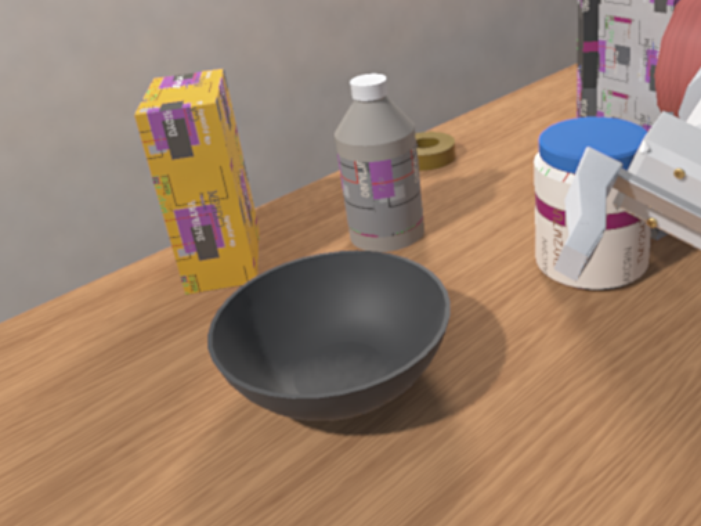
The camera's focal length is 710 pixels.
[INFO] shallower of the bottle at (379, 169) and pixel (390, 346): Pixel (390, 346)
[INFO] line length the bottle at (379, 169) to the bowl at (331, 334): 15 centimeters
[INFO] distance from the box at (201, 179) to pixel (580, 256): 36 centimeters
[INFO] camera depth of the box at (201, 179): 56 centimeters
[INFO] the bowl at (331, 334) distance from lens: 53 centimeters
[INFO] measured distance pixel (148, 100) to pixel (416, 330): 27 centimeters
